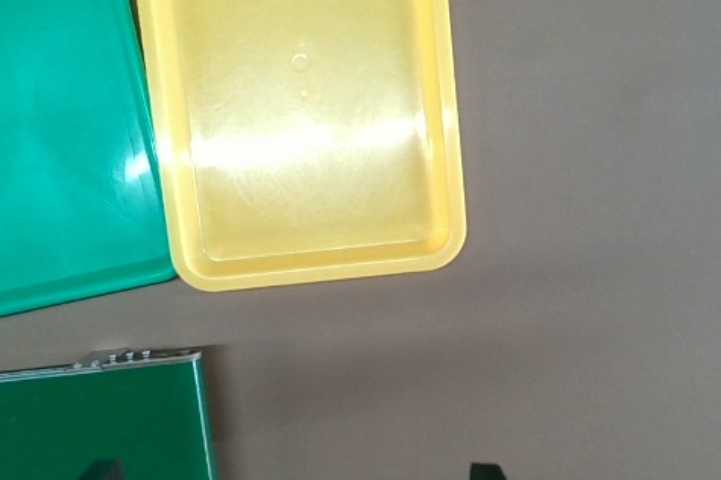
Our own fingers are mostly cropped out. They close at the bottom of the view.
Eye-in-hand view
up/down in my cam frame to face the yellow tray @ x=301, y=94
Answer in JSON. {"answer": "up"}
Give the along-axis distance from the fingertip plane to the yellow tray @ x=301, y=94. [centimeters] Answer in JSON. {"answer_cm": 39}
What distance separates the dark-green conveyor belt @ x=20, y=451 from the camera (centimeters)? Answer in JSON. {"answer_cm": 50}
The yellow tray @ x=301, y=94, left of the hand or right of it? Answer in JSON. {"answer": "left"}
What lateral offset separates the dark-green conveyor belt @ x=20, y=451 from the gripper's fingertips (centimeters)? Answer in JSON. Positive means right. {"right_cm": -26}
